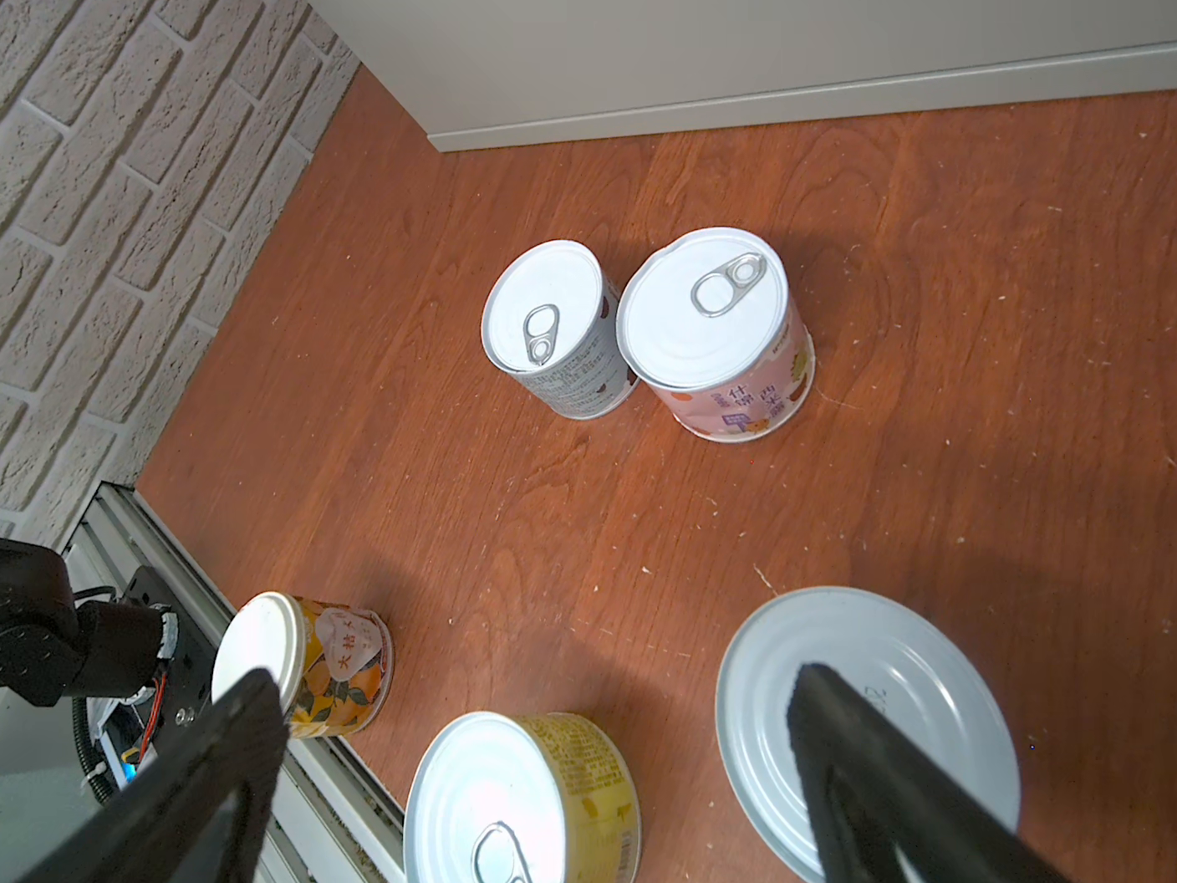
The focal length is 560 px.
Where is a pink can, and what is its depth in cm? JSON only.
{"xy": [714, 338], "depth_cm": 23.5}
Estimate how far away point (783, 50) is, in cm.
29.3
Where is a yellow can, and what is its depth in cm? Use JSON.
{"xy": [525, 804], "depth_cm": 20.4}
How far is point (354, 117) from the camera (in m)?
0.698
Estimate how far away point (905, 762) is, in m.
0.070
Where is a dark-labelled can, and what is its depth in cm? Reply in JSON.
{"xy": [552, 299], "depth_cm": 29.7}
